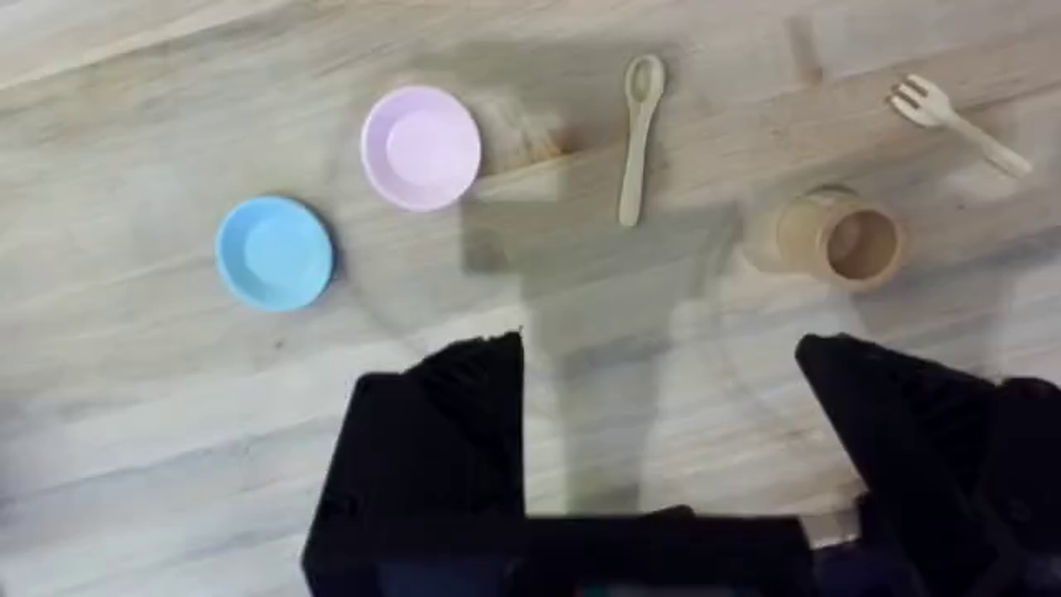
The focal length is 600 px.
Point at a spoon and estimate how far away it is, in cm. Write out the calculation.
Pixel: (647, 73)
Opposite edges: (638, 223), (646, 54)
Size in pixels = √((646 − 638)² + (223 − 54)²) = 169 px
Actual size ≈ 11.0 cm
Distance = focal length × actual size ÷ size in pixels = 600 × 11.0 ÷ 169 = 39.1 cm
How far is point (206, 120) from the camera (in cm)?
40.2
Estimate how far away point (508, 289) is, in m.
0.434
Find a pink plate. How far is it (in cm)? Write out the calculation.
Pixel: (421, 146)
Opposite edges: (421, 87), (421, 211)
Size in pixels = 211 − 87 = 124 px
Actual size ≈ 7.9 cm
Distance = focal length × actual size ÷ size in pixels = 600 × 7.9 ÷ 124 = 38.2 cm
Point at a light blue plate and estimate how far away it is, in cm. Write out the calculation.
Pixel: (274, 242)
Opposite edges: (216, 253), (332, 253)
Size in pixels = 332 − 216 = 116 px
Actual size ≈ 7.9 cm
Distance = focal length × actual size ÷ size in pixels = 600 × 7.9 ÷ 116 = 40.9 cm
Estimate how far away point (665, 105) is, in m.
0.403
